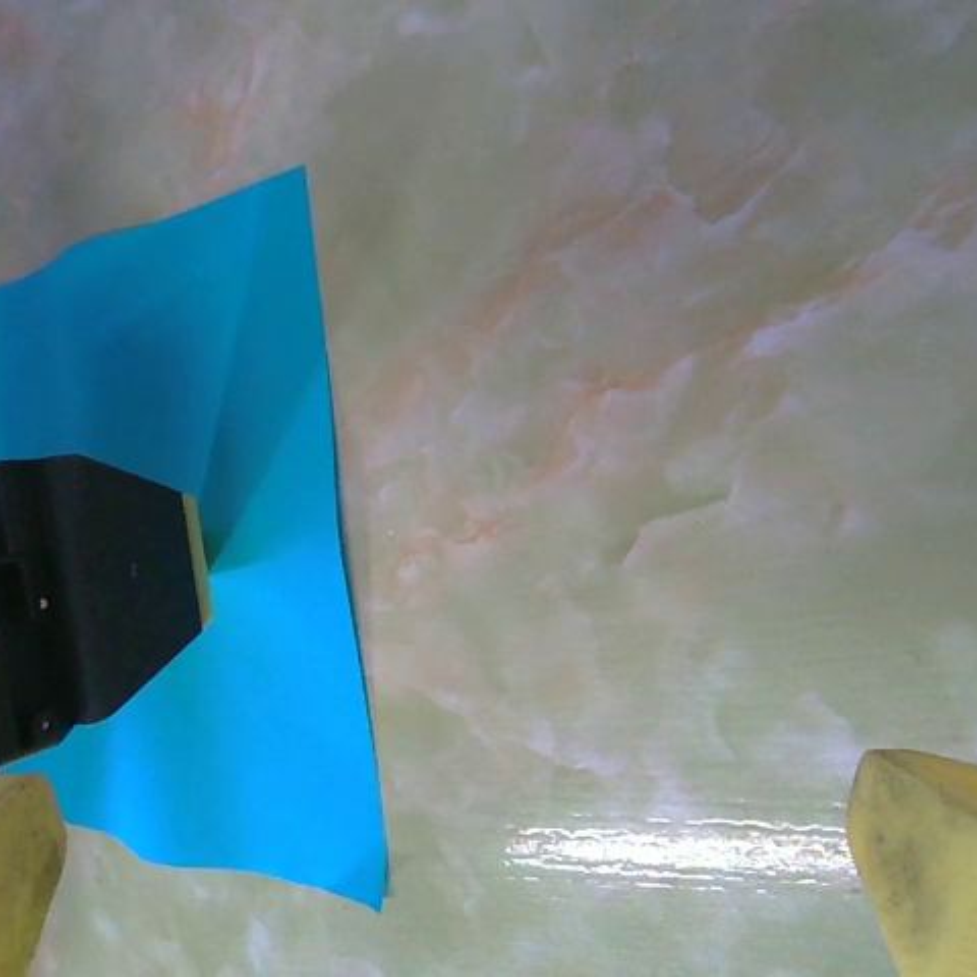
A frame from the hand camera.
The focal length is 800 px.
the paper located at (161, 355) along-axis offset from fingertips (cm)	16
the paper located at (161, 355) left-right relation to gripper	left
